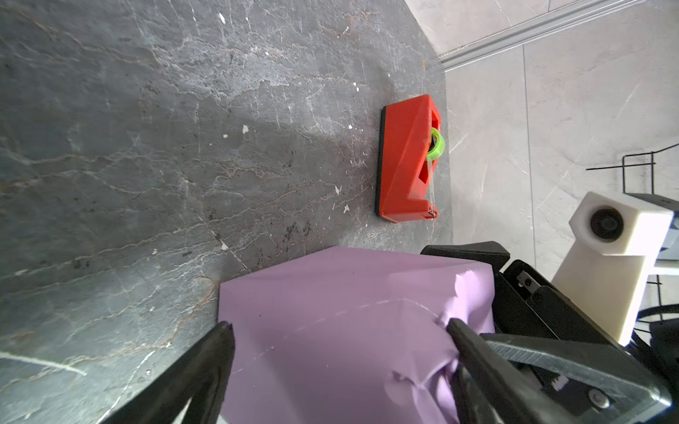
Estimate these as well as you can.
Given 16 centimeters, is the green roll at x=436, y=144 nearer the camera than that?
no
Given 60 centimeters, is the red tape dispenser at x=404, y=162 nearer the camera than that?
yes
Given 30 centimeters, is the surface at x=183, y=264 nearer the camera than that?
yes
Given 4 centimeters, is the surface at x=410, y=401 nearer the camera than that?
no
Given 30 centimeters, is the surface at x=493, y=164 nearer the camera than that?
no
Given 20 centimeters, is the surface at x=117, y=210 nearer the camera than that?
yes
